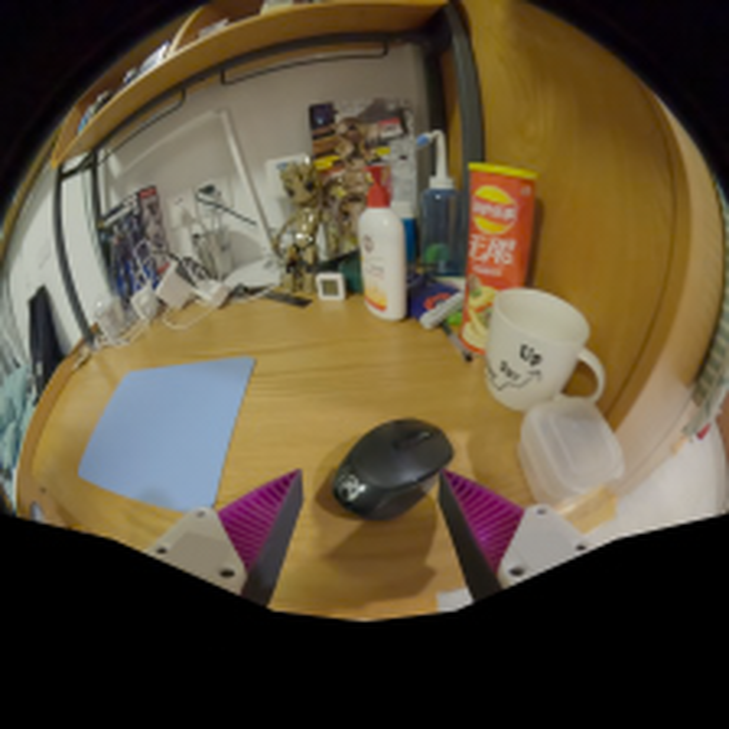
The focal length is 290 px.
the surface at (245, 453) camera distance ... 23.4 centimeters
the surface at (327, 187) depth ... 46.0 centimeters
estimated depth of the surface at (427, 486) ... 17.4 centimeters
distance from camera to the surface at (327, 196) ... 46.7 centimeters
